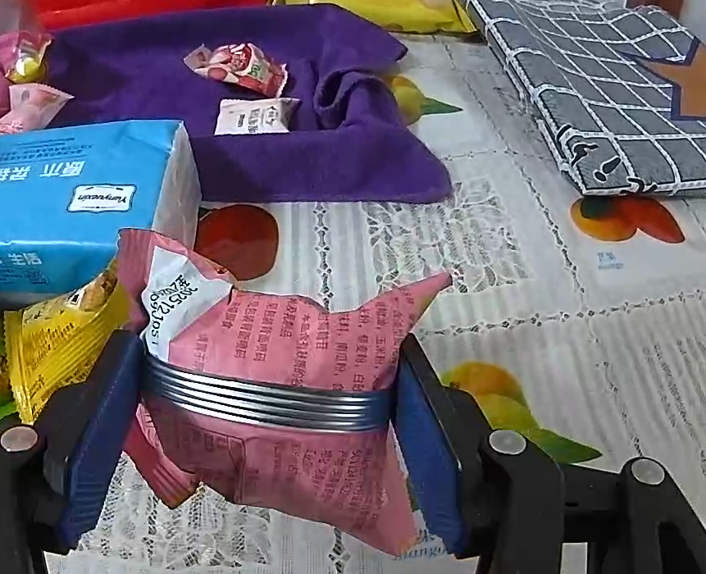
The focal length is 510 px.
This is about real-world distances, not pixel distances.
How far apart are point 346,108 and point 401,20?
192mm

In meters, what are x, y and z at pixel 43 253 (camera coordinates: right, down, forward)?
(-0.118, -0.010, 0.169)

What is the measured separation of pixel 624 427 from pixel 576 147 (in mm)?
159

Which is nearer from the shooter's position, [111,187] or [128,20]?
[111,187]

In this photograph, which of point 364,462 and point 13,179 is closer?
point 364,462

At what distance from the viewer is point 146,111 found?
320mm

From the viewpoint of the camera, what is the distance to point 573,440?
0.185m

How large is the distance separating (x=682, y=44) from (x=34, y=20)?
0.667 meters

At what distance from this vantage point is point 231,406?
95 mm

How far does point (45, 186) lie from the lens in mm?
181

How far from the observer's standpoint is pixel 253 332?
10.1 centimetres

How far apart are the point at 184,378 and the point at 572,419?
161mm

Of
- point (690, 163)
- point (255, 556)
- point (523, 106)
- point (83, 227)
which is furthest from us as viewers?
point (523, 106)

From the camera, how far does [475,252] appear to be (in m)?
0.247

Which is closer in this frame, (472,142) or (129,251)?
(129,251)

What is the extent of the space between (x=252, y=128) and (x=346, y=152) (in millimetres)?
63

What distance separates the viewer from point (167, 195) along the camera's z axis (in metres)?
0.193

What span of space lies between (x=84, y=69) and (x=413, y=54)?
0.285m

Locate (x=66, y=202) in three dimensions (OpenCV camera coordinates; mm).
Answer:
(-114, -32, 177)

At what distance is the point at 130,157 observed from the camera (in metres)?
0.197

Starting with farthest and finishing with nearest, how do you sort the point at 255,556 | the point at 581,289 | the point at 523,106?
the point at 523,106
the point at 581,289
the point at 255,556

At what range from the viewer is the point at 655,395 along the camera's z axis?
0.196 metres

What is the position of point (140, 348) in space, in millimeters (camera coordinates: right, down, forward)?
(-45, 14, 102)
